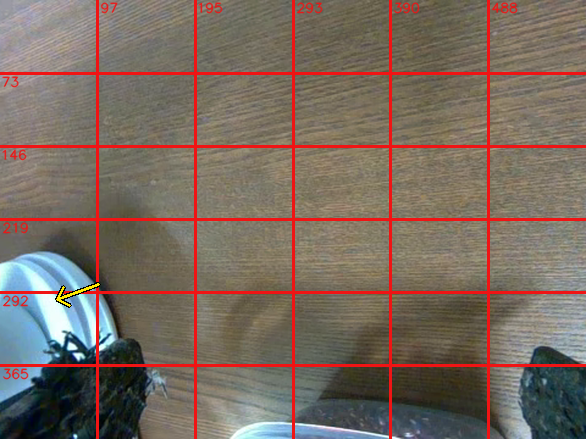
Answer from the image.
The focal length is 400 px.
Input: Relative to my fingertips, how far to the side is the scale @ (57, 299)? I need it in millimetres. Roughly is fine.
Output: 216 to the left
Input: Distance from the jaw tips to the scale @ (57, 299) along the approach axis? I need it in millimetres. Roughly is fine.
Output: 174
